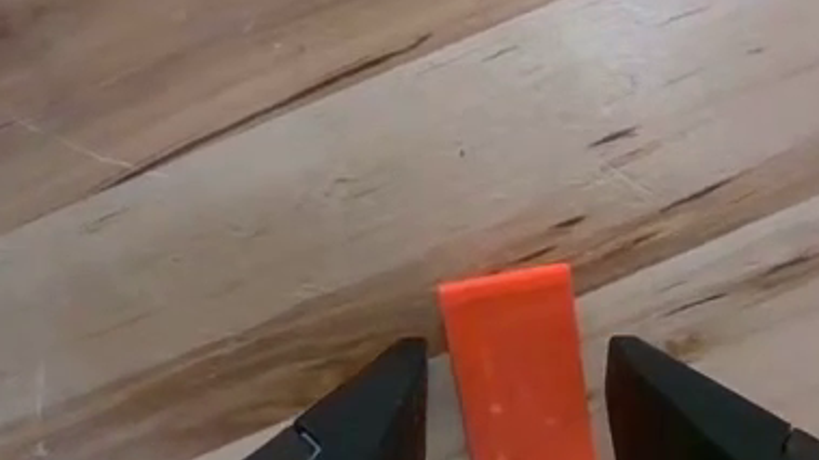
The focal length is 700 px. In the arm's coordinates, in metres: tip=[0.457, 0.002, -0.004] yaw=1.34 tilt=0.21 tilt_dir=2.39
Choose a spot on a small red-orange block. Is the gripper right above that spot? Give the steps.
Small red-orange block: at (521, 407)
Spot straight below the gripper: (527, 367)
Error right in the picture ≈ -0.001 m
Error up in the picture ≈ -0.006 m
Picture right, in the arm's axes = (cos(yaw), sin(yaw)) = (cos(1.34), sin(1.34)) = (0.229, 0.973)
Picture up, in the arm's axes = (-sin(yaw), cos(yaw)) = (-0.973, 0.229)
Move = error right × picture right + error up × picture up = -0.001 × (0.229, 0.973) + (-0.006) × (-0.973, 0.229) = (0.006, -0.002) m
New position = tip + move = (0.457, 0.002) + (0.006, -0.002) = (0.463, 0.000) m
Distance to move = √(0.006² + (-0.002)²) = 0.006 m
Lined up (within 0.02 m)? 0.006 < 0.02, so yes
